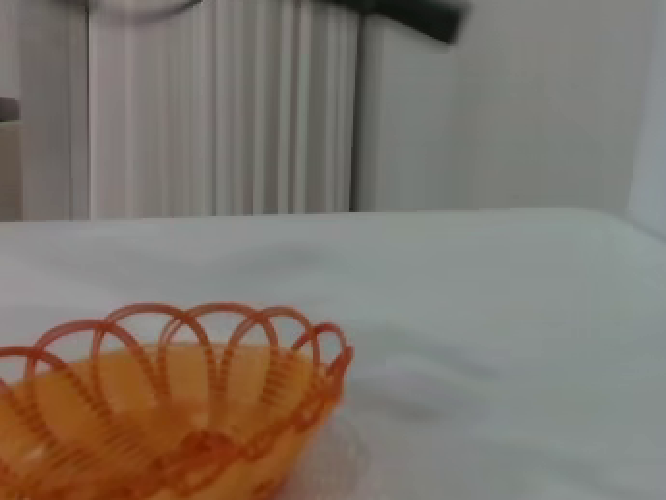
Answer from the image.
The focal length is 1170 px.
**Question:** Is point [242, 174] farther from the camera than point [659, 255], or is it the other way around?
**Answer:** point [242, 174]

**Question:** Distance between point [244, 458] and point [580, 385] please
**Answer:** around 0.225 m

**Question:** How far back is point [616, 41] relative to point [580, 385], as seen by the camera?
**Answer:** around 0.549 m

